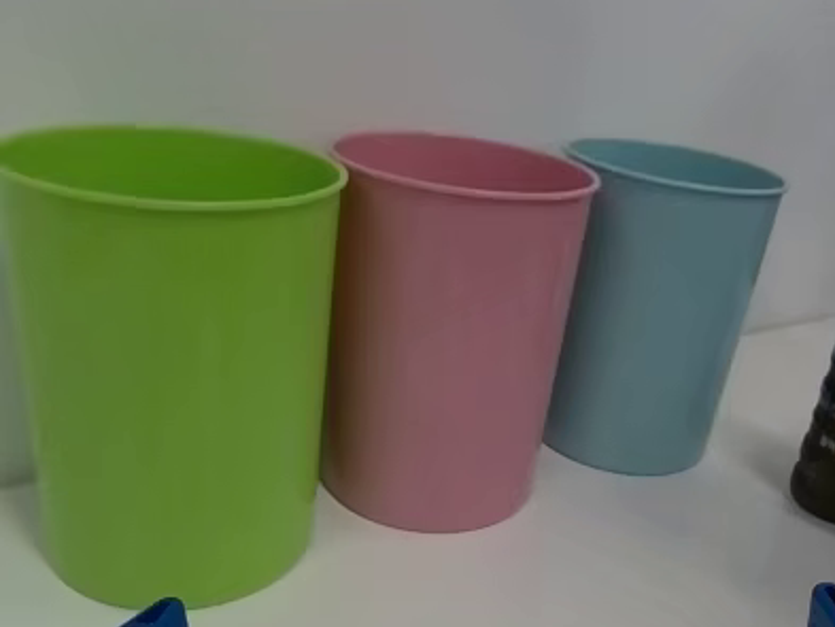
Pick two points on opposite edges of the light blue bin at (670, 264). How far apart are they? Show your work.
Actual size ≈ 26.1 cm
Edge pixels: (653, 473), (678, 146)
Size in the image = √((678 - 653)² + (473 - 146)²) = 328 px
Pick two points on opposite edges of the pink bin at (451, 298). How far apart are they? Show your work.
Actual size ≈ 26.1 cm
Edge pixels: (453, 529), (467, 138)
Size in the image = √((467 - 453)² + (529 - 138)²) = 391 px
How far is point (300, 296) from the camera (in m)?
0.397
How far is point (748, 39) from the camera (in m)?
0.735
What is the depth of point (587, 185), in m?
0.490
